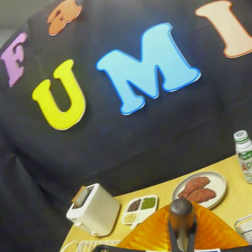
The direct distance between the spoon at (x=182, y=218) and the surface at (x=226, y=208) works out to 424 mm.
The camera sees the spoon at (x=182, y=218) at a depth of 87 mm.
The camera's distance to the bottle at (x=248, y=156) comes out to 362 mm.
